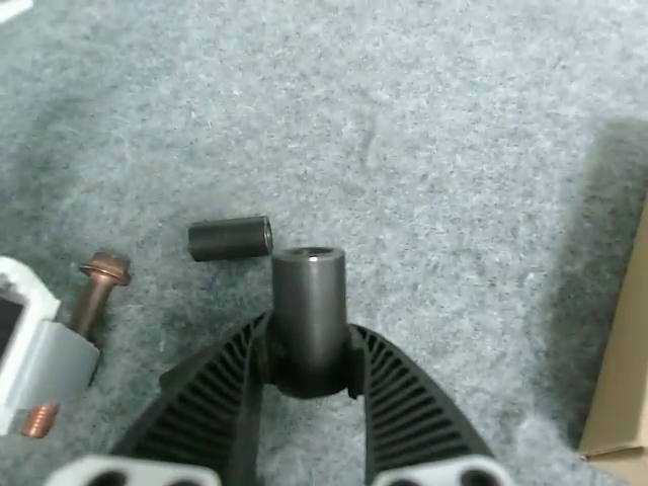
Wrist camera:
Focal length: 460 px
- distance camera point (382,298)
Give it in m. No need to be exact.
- ~0.19 m
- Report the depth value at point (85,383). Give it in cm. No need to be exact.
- ~16 cm
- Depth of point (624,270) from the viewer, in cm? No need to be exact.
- ~19 cm
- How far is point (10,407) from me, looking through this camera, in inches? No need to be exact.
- ~5 in
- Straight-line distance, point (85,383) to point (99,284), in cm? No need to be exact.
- ~5 cm
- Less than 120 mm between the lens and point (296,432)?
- No
